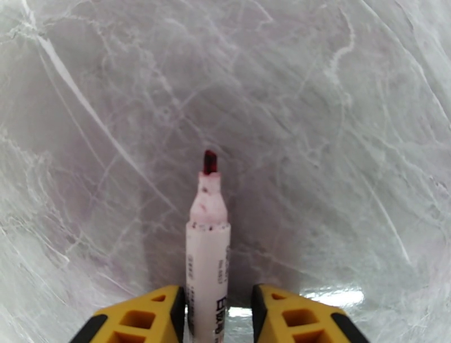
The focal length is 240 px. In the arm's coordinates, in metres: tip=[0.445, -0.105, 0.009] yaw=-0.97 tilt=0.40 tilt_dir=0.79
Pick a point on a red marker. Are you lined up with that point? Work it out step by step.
Red marker: at (207, 254)
Spot straight below the gripper: (226, 294)
Error right in the picture ≈ -0.006 m
Error up in the picture ≈ 0.025 m
Picture right, in the arm's axes = (cos(yaw), sin(yaw)) = (cos(-0.97), sin(-0.97)) = (0.565, -0.825)
Picture up, in the arm's axes = (-sin(yaw), cos(yaw)) = (0.825, 0.565)
Move = error right * picture right + error up * picture up = -0.006 * (0.565, -0.825) + 0.025 * (0.825, 0.565) = (0.017, 0.019) m
New position = tip + move = (0.445, -0.105) + (0.017, 0.019) = (0.462, -0.086) m
Distance to move = sqrt(0.017^2 + 0.019^2) = 0.025 m
Lined up (within 0.02 m)? 0.025 >= 0.02, so no
